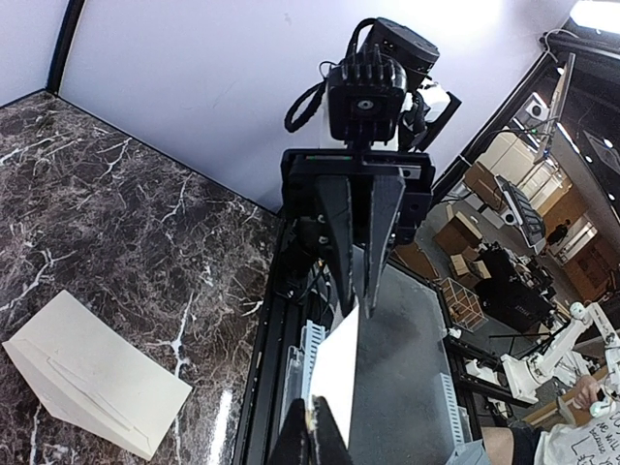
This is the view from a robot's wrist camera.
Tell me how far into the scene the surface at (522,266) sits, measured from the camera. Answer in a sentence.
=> The surface at (522,266) is at a depth of 321.5 cm.
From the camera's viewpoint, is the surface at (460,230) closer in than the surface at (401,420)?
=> nope
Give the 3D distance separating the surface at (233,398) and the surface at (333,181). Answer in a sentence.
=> The estimated distance from the surface at (333,181) to the surface at (233,398) is 34.8 cm.
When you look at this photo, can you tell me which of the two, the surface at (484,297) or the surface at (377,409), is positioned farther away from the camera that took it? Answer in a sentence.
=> Of the surface at (484,297) and the surface at (377,409), the one with the larger depth is the surface at (484,297).
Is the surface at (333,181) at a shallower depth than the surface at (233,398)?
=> yep
